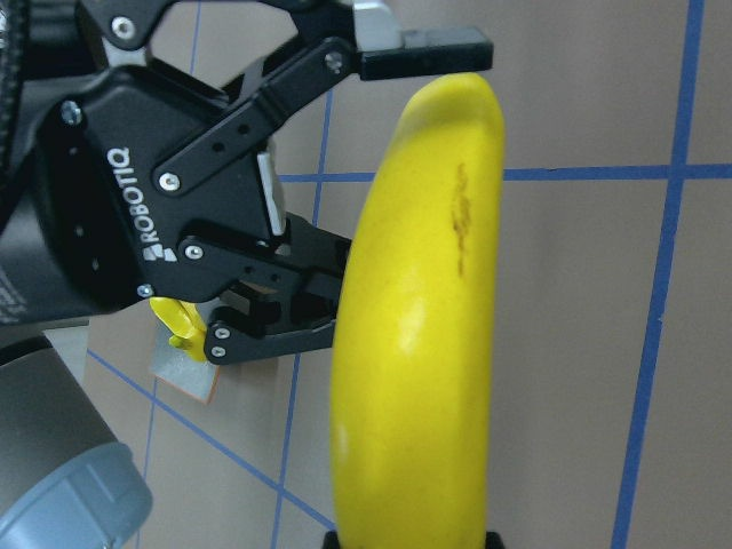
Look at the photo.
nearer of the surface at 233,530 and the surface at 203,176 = surface at 203,176
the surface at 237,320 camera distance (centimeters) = 21
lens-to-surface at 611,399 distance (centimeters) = 39
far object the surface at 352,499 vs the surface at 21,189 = surface at 21,189
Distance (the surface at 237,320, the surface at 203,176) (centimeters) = 7
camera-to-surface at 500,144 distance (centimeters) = 15
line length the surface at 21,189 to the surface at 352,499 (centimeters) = 13
